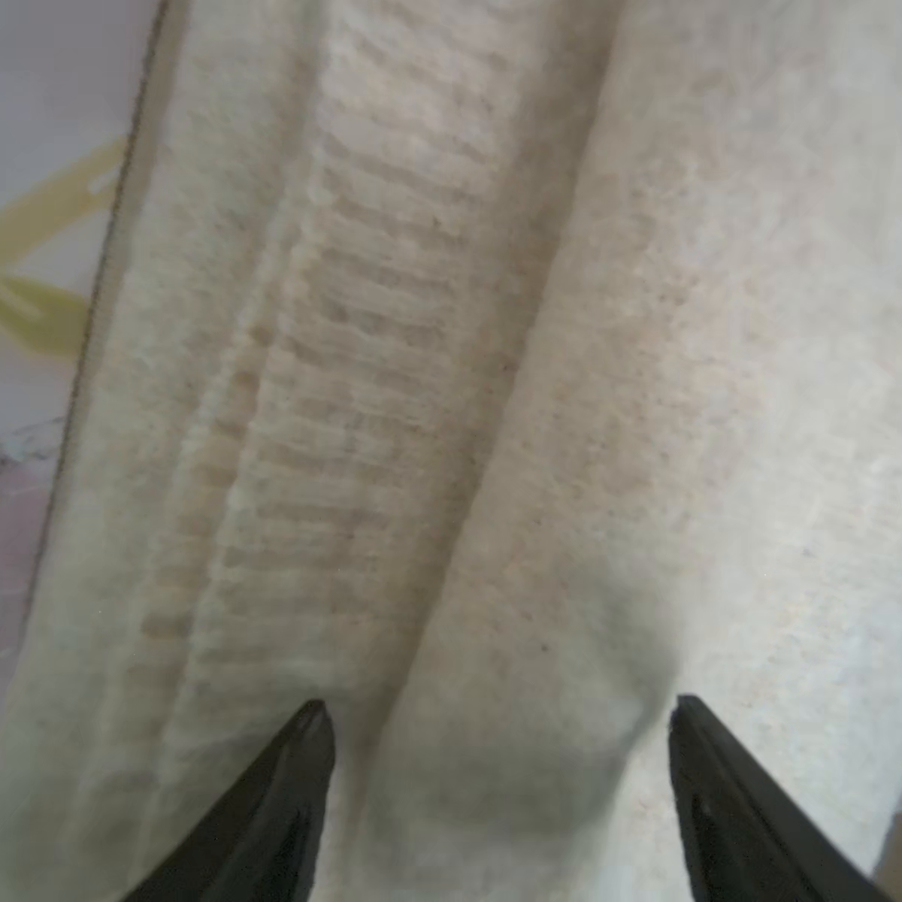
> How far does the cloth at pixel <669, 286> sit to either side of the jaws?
Right: 2.6 centimeters.
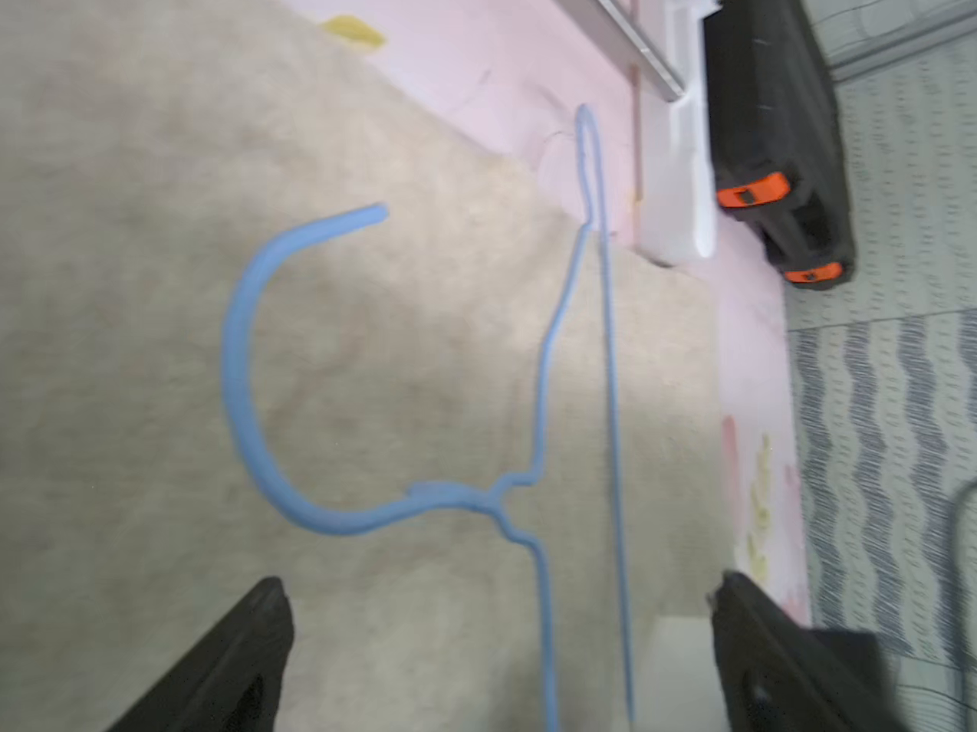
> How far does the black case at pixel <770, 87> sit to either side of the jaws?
Right: 21.6 centimeters.
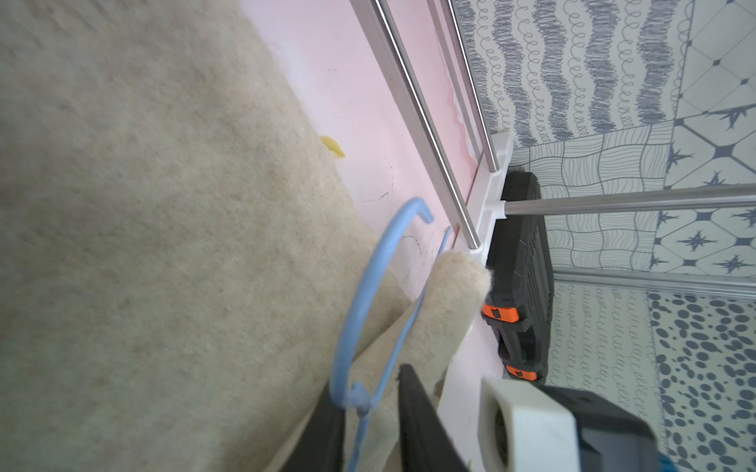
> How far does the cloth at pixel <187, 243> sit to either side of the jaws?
Left: 7.9 centimeters.
